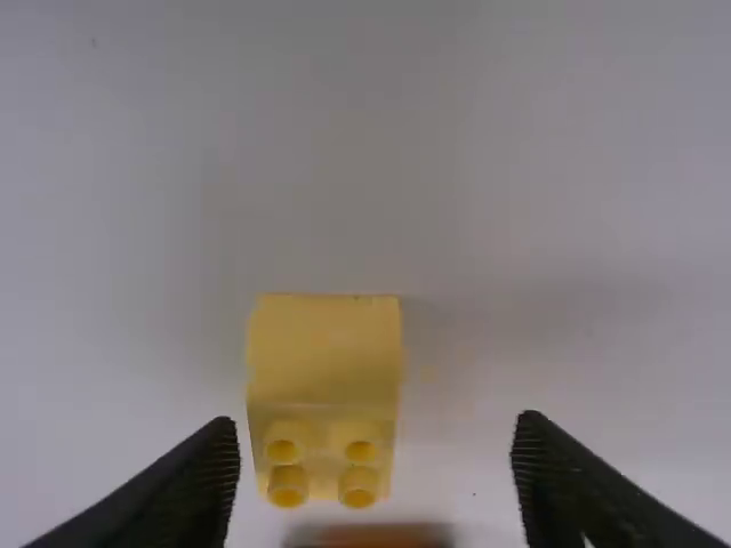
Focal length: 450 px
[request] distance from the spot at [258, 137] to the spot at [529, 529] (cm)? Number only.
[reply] 9.1
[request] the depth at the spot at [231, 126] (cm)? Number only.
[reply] 8.3
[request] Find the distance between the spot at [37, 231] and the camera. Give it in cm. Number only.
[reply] 9.2
